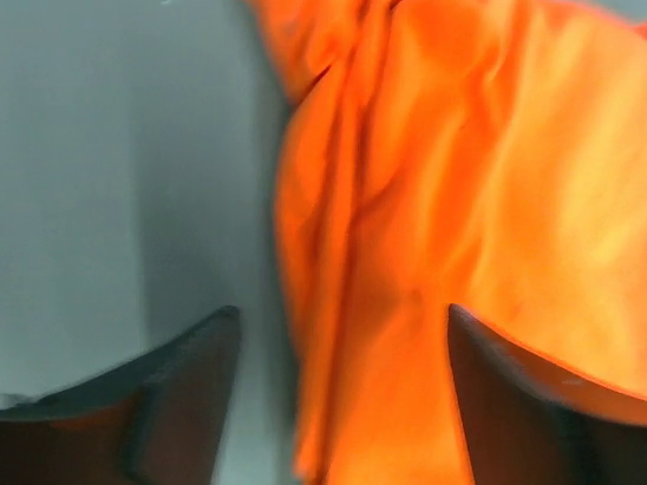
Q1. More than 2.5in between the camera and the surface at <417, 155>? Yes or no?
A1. yes

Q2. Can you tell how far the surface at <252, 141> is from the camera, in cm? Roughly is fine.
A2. 15cm

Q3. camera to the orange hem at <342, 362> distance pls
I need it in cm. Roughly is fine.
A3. 14cm

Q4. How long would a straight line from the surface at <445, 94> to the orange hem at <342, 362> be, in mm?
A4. 87mm

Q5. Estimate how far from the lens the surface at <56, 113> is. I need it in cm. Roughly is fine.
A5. 13cm

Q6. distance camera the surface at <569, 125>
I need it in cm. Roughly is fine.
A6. 15cm

